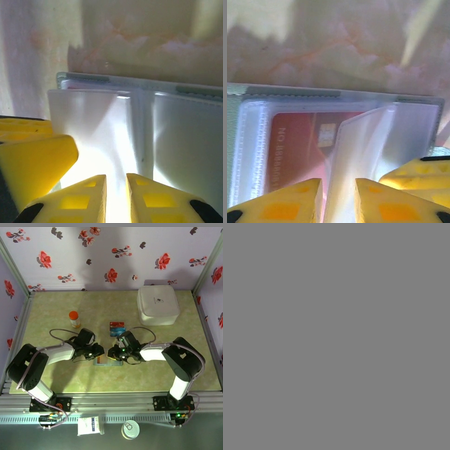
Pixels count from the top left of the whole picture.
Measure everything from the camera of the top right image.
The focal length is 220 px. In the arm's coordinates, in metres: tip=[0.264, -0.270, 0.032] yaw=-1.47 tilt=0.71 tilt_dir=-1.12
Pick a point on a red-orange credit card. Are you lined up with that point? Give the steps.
Red-orange credit card: pixel (293, 146)
Going straight down, the gripper lands at: (324, 164)
Error right in the image ≈ -0.016 m
Error up in the image ≈ 0.015 m
Image right, in the arm's axes = (cos(yaw), sin(yaw)) = (cos(-1.47), sin(-1.47)) = (0.101, -0.995)
Image up, in the arm's axes = (-sin(yaw), cos(yaw)) = (0.995, 0.101)
Move = error right * image right + error up * image up = -0.016 * (0.101, -0.995) + 0.015 * (0.995, 0.101) = (0.013, 0.017) m
Goal = tip + move = (0.264, -0.270) + (0.013, 0.017) = (0.277, -0.253) m
Length of the move = sqrt(0.013^2 + 0.017^2) = 0.021 m
Lined up (within 0.02 m)? 0.021 >= 0.02, so no
